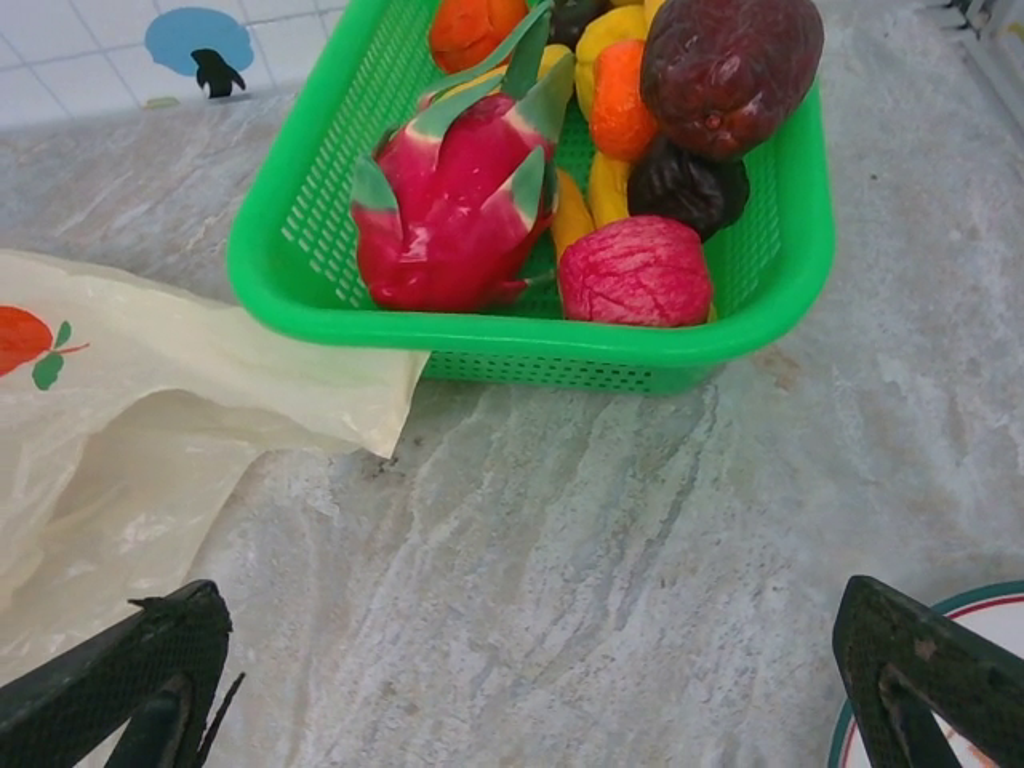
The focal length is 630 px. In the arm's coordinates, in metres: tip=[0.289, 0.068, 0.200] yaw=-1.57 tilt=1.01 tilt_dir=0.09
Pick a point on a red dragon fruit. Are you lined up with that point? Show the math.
Red dragon fruit: pixel (453, 192)
Spot straight below the gripper: (593, 710)
Error right in the image ~ -0.047 m
Error up in the image ~ 0.203 m
Image right, in the arm's axes = (cos(yaw), sin(yaw)) = (cos(-1.57), sin(-1.57)) = (0.001, -1.000)
Image up, in the arm's axes = (-sin(yaw), cos(yaw)) = (1.000, 0.001)
Move = error right * image right + error up * image up = -0.047 * (0.001, -1.000) + 0.203 * (1.000, 0.001) = (0.203, 0.047) m
Goal = tip + move = (0.289, 0.068) + (0.203, 0.047) = (0.492, 0.115) m
Distance to move = sqrt(0.203**2 + 0.047**2) = 0.208 m
Lined up (within 0.02 m)? 0.208 >= 0.02, so no
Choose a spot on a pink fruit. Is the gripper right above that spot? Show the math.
Pink fruit: pixel (637, 271)
Spot straight below the gripper: (593, 710)
Error right in the image ~ 0.031 m
Error up in the image ~ 0.154 m
Image right, in the arm's axes = (cos(yaw), sin(yaw)) = (cos(-1.57), sin(-1.57)) = (0.001, -1.000)
Image up, in the arm's axes = (-sin(yaw), cos(yaw)) = (1.000, 0.001)
Move = error right * image right + error up * image up = 0.031 * (0.001, -1.000) + 0.154 * (1.000, 0.001) = (0.154, -0.031) m
Goal = tip + move = (0.289, 0.068) + (0.154, -0.031) = (0.443, 0.037) m
Distance to move = sqrt(0.154**2 + (-0.031)**2) = 0.157 m
Lined up (within 0.02 m)? 0.157 >= 0.02, so no
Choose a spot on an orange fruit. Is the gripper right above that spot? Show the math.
Orange fruit: pixel (624, 127)
Spot straight below the gripper: (593, 710)
Error right in the image ~ 0.035 m
Error up in the image ~ 0.261 m
Image right, in the arm's axes = (cos(yaw), sin(yaw)) = (cos(-1.57), sin(-1.57)) = (0.001, -1.000)
Image up, in the arm's axes = (-sin(yaw), cos(yaw)) = (1.000, 0.001)
Move = error right * image right + error up * image up = 0.035 * (0.001, -1.000) + 0.261 * (1.000, 0.001) = (0.261, -0.035) m
Goal = tip + move = (0.289, 0.068) + (0.261, -0.035) = (0.550, 0.033) m
Distance to move = sqrt(0.261**2 + (-0.035)**2) = 0.263 m
Lined up (within 0.02 m)? 0.263 >= 0.02, so no
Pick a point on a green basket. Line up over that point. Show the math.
Green basket: pixel (293, 272)
Spot straight below the gripper: (593, 710)
Error right in the image ~ -0.133 m
Error up in the image ~ 0.188 m
Image right, in the arm's axes = (cos(yaw), sin(yaw)) = (cos(-1.57), sin(-1.57)) = (0.001, -1.000)
Image up, in the arm's axes = (-sin(yaw), cos(yaw)) = (1.000, 0.001)
Move = error right * image right + error up * image up = -0.133 * (0.001, -1.000) + 0.188 * (1.000, 0.001) = (0.188, 0.133) m
Goal = tip + move = (0.289, 0.068) + (0.188, 0.133) = (0.477, 0.201) m
Distance to move = sqrt(0.188**2 + 0.133**2) = 0.230 m
Lined up before moving (within 0.02 m)? 0.230 >= 0.02, so no
